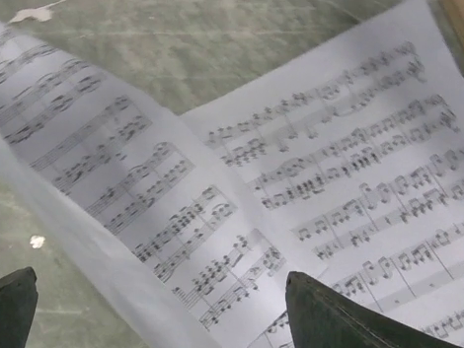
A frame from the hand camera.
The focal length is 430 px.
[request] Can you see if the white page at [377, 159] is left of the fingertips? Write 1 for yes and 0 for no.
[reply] 0
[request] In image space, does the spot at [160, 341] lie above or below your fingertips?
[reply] below
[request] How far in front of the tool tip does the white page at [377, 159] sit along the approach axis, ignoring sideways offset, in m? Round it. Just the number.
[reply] 0.14
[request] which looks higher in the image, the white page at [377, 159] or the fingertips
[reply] the white page at [377, 159]
